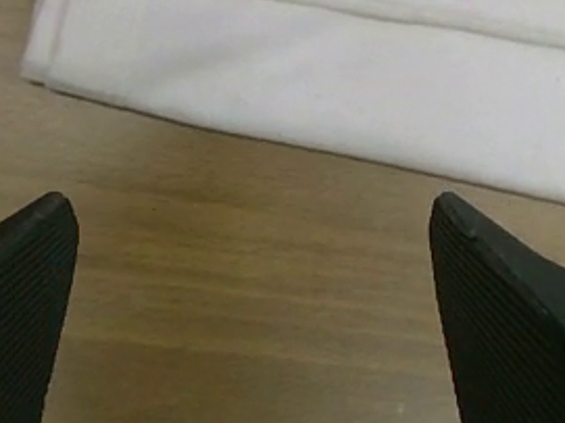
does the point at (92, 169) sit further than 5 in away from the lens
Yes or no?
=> yes
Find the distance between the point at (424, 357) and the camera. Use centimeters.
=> about 24.7 cm
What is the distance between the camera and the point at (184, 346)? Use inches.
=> about 9.3 in
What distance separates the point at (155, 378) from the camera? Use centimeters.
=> about 23.6 cm
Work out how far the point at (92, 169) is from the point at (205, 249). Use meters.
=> about 0.039 m
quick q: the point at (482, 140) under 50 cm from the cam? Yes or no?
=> yes
